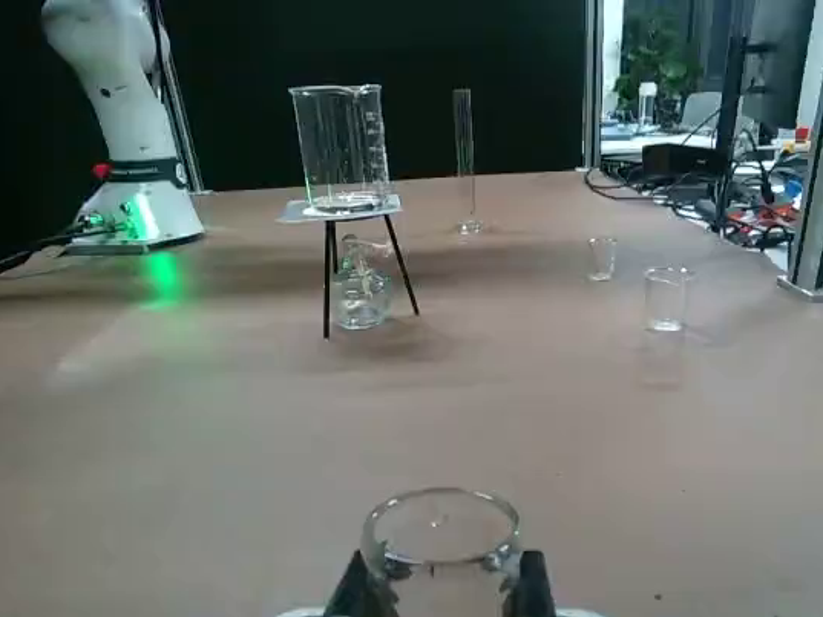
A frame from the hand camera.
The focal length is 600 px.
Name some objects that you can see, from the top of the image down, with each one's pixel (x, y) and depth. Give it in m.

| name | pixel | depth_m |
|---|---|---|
| small clear glass cup | [603, 250] | 0.809 |
| small clear glass cup | [665, 288] | 0.610 |

